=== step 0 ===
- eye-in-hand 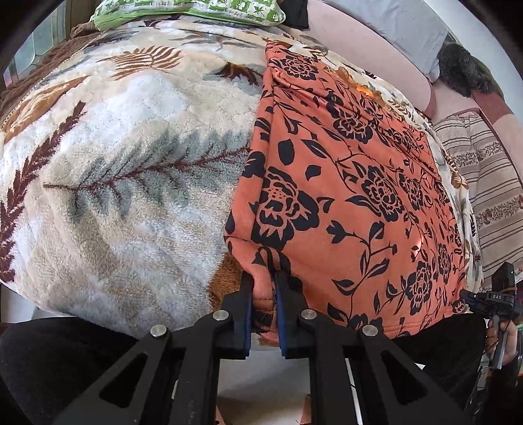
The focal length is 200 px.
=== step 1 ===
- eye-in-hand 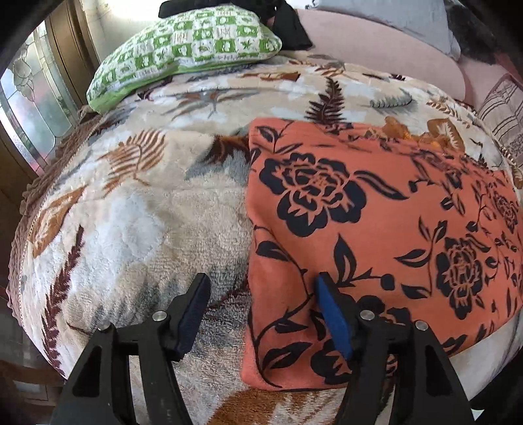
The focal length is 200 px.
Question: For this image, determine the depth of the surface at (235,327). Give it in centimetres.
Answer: 12.0cm

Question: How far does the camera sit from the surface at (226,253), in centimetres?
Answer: 14.6cm

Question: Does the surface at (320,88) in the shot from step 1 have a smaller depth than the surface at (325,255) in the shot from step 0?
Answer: no

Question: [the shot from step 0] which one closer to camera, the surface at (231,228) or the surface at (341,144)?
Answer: the surface at (231,228)

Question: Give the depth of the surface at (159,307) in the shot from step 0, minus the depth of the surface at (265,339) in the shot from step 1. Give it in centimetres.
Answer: 2.7cm

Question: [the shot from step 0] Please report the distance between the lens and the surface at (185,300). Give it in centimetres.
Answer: 11.8cm

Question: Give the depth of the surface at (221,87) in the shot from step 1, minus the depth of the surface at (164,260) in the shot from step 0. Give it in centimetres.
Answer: 19.3cm

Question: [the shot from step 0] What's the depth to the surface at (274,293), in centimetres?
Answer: 10.6cm

